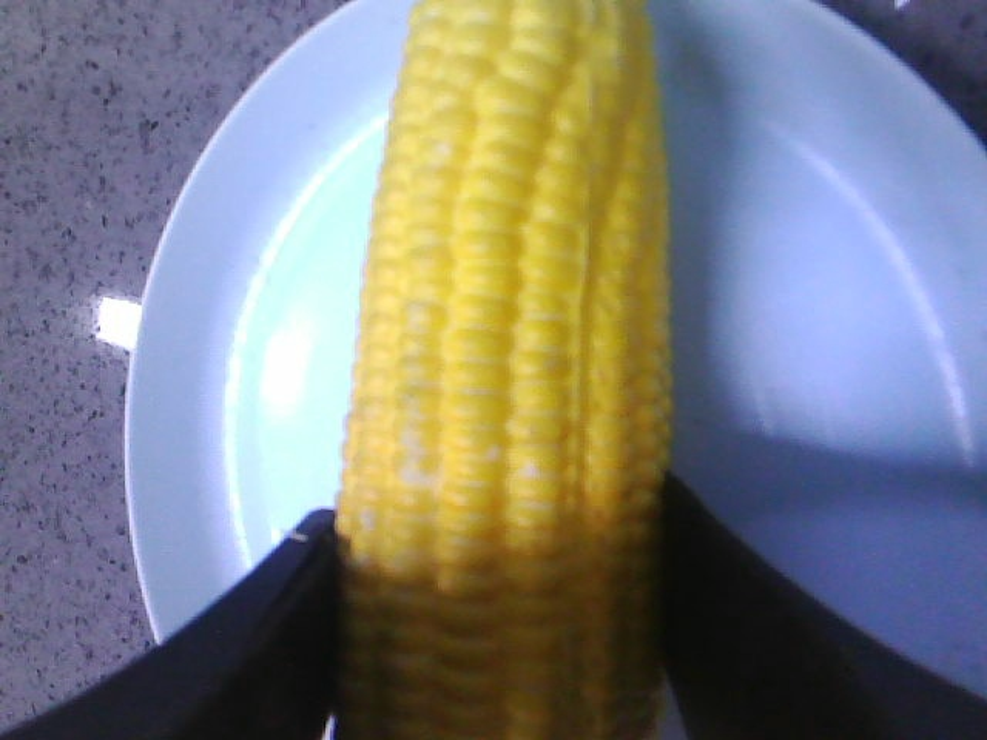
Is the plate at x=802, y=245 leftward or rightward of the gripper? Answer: right
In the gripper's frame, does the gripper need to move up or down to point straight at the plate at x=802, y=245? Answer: up
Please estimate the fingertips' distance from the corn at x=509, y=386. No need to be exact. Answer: 4 cm
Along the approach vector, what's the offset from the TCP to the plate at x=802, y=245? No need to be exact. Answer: 2 cm
